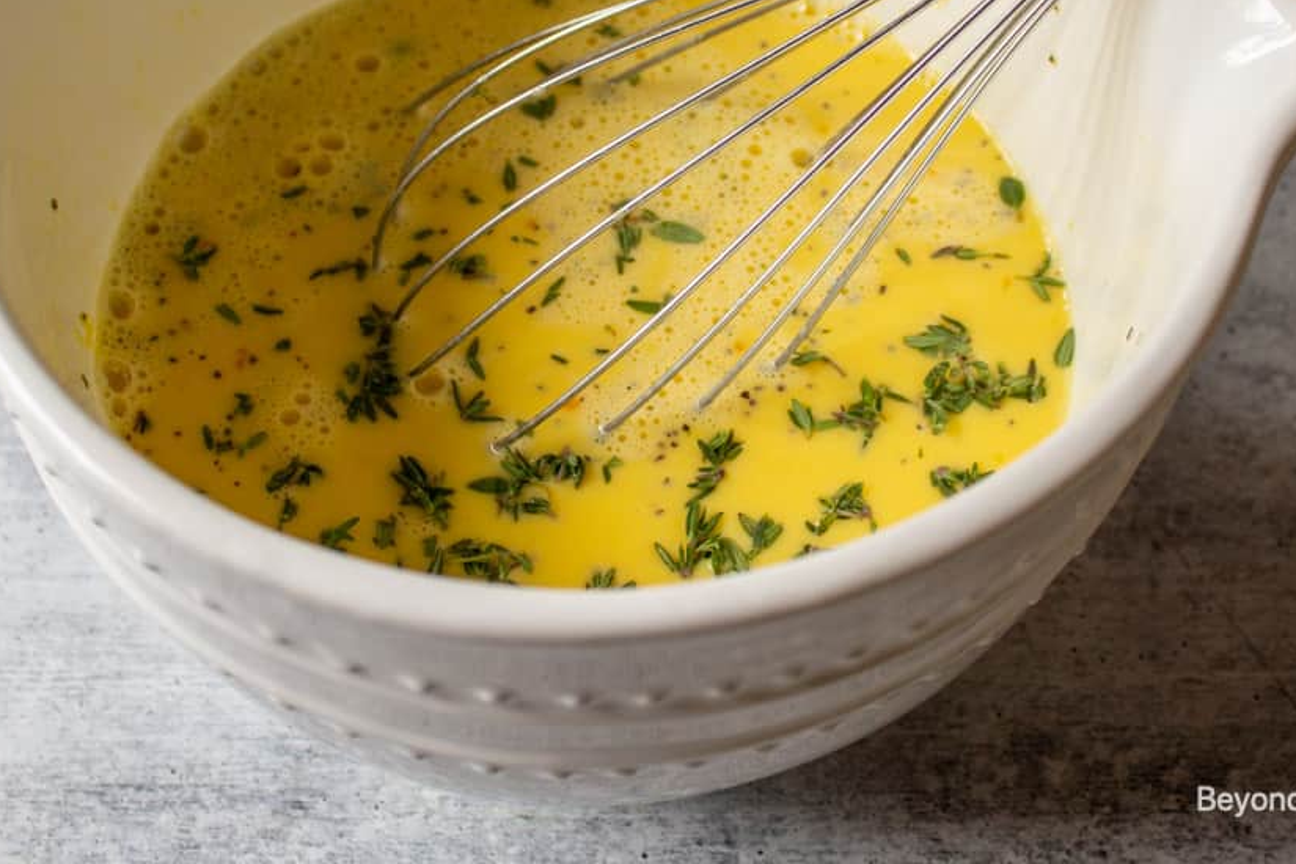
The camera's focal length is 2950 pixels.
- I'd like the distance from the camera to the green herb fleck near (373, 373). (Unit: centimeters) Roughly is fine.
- 45 centimeters.
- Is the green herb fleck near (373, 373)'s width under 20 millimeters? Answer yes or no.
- Yes.
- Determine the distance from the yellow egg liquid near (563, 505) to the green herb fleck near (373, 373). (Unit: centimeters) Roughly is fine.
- 4 centimeters.
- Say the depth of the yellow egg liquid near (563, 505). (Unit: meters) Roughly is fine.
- 0.43 meters.
